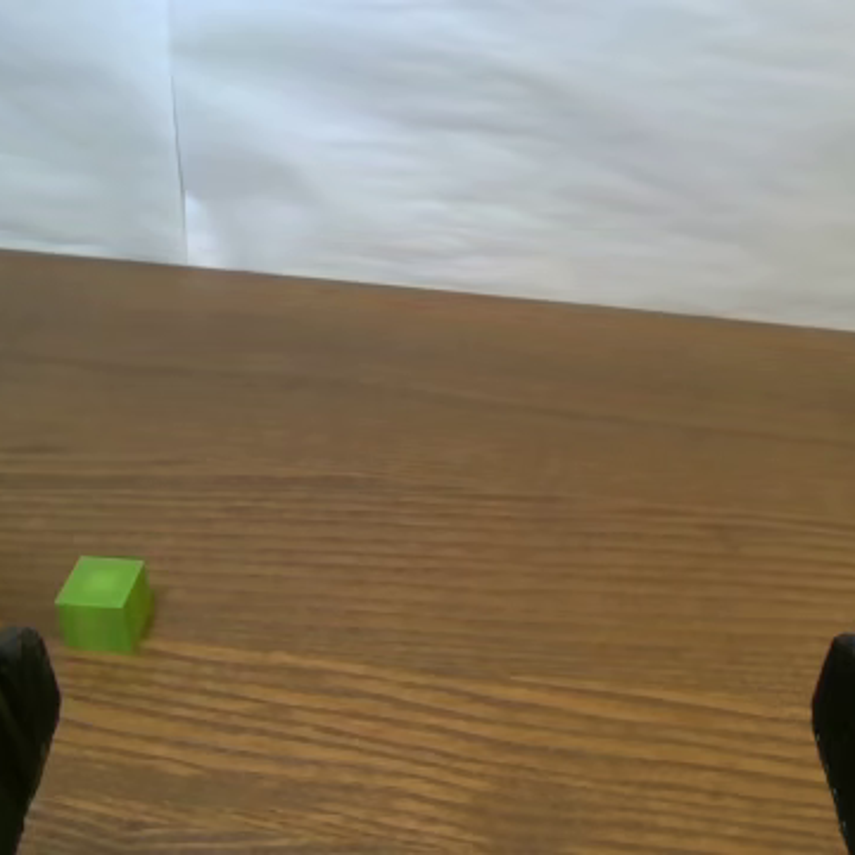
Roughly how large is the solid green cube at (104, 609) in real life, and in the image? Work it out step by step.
Physical span ≈ 3.5 cm
Endpoints: (102, 648), (107, 558)
Apparent span = √((107 - 102)² + (648 - 558)²) = 90 px
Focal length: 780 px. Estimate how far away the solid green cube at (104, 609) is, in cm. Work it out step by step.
Distance = focal length × physical span / apparent span = 780 × 3.5 / 90 = 30.3 cm
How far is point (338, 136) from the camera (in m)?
0.58
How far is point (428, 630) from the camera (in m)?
0.33
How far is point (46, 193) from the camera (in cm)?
61.9
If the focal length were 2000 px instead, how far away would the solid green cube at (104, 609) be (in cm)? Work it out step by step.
Distance = focal length × physical span / apparent span = 2000 × 3.5 / 90 = 77.8 cm
